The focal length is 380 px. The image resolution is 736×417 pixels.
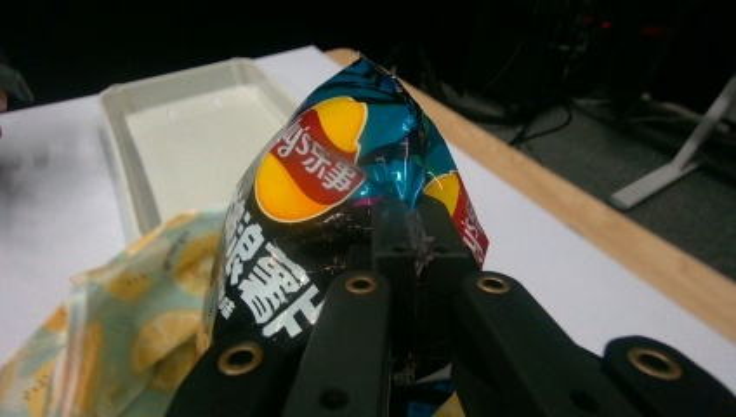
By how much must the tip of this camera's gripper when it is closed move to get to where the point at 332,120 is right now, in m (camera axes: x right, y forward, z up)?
(-0.022, 0.025, 0.038)

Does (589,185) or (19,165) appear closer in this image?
(19,165)

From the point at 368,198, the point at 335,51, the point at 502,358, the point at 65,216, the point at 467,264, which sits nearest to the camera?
the point at 502,358

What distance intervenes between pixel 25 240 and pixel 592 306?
19.94 inches

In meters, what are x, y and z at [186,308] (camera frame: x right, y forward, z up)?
(-0.117, 0.244, -0.065)

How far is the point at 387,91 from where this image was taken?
143mm

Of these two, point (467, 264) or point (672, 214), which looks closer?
point (467, 264)

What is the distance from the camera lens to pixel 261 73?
0.540 m

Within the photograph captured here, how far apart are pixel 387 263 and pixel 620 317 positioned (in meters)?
0.302

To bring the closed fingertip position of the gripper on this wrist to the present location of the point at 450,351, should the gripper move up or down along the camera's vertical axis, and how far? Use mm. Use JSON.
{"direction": "down", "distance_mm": 26}

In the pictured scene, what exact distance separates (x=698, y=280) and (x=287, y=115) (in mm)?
470

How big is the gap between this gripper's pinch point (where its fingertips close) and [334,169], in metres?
0.029

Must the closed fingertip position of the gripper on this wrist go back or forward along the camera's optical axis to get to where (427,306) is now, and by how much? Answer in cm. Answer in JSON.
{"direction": "back", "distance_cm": 3.1}

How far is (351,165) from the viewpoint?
120 mm

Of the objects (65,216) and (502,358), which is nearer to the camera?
(502,358)

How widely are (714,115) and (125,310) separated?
1.715 metres

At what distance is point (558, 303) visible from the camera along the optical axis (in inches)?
12.01

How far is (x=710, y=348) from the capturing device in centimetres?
27.9

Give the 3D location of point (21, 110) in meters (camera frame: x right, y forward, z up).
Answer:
(-0.481, 0.523, 0.136)

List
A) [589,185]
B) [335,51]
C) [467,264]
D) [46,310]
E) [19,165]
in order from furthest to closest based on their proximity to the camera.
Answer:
[589,185] > [335,51] > [19,165] > [46,310] > [467,264]

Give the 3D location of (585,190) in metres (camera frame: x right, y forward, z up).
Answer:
(0.783, 1.346, 0.064)

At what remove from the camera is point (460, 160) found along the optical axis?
17.32 inches

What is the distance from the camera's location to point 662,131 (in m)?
1.615

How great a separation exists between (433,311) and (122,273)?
8.19 inches

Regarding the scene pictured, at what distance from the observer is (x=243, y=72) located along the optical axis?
56.4 cm

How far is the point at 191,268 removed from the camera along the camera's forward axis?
250mm

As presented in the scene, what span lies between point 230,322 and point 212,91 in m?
0.526
